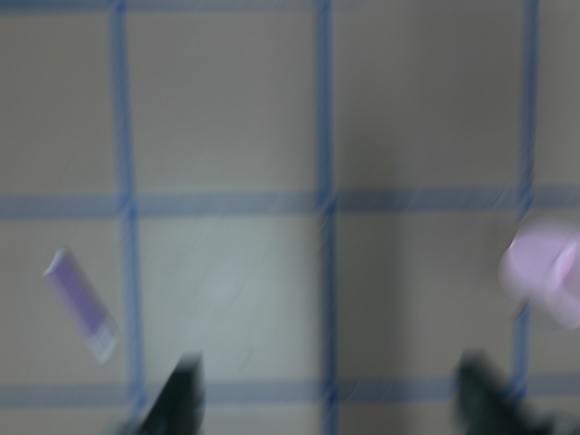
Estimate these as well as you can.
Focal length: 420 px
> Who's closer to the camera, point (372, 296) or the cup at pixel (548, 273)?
cup at pixel (548, 273)
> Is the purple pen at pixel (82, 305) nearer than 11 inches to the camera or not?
Nope.
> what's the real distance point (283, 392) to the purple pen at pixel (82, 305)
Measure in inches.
10.6
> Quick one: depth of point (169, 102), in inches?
19.6
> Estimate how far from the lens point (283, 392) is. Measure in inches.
20.9
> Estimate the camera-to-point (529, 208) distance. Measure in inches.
20.1
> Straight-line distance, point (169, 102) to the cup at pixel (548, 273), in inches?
17.8
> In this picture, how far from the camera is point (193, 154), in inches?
19.8
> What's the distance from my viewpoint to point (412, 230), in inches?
20.2
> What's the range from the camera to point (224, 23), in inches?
19.3
